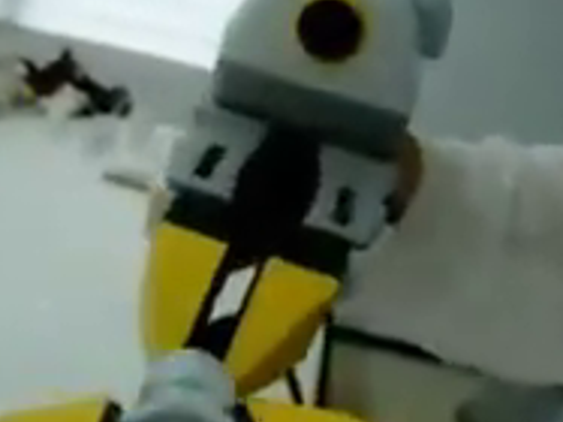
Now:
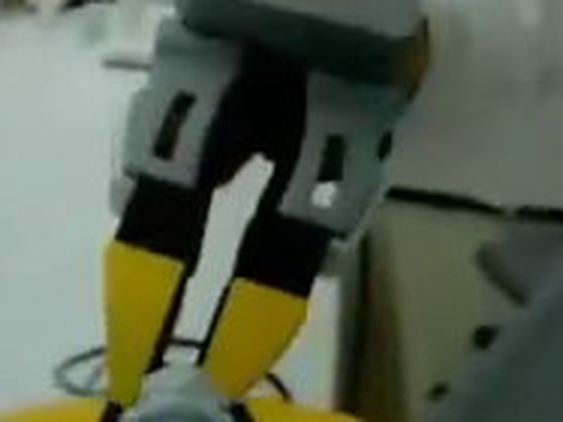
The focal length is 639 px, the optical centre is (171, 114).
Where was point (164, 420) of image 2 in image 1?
on the gripper
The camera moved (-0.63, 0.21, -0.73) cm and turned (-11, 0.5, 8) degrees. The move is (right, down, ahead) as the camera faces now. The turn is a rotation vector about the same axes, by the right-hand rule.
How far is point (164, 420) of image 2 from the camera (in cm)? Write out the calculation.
Same point in image 1: it moves with the camera, so can't triangulate
Estimated depth ≈ 10.2 cm
